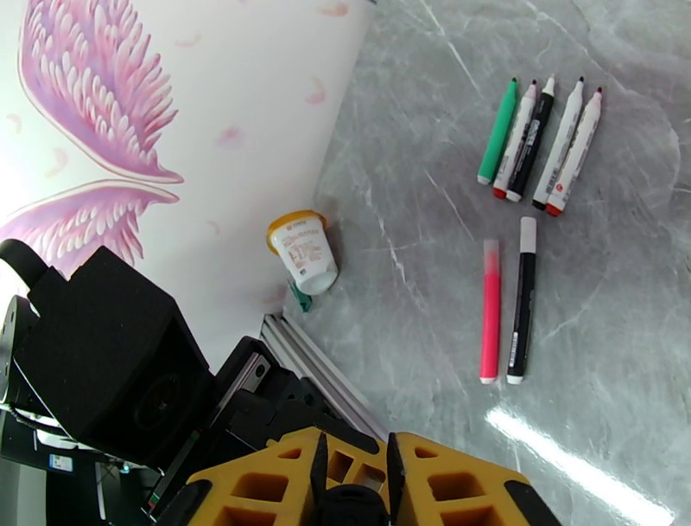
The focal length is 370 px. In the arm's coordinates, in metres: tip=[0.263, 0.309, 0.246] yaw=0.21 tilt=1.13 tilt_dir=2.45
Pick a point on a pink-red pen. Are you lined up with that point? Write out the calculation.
Pink-red pen: at (491, 312)
Spot straight below the gripper: (363, 447)
Offset right in the picture: about -0.095 m (as if seen from straight overhead; perspective puts the point's pixel right of the landing spot)
Offset up in the picture: about 0.073 m
Picture right, in the arm's axes = (cos(yaw), sin(yaw)) = (cos(0.21), sin(0.21)) = (0.978, 0.208)
Picture up, in the arm's axes = (-sin(yaw), cos(yaw)) = (-0.208, 0.978)
Move = offset right * picture right + offset up * picture up = -0.095 * (0.978, 0.208) + 0.073 * (-0.208, 0.978) = (-0.108, 0.052) m
Goal = tip + move = (0.263, 0.309) + (-0.108, 0.052) = (0.155, 0.361) m
Distance to move = sqrt((-0.108)^2 + 0.052^2) = 0.120 m
Lined up (within 0.02 m)? 0.120 >= 0.02, so no
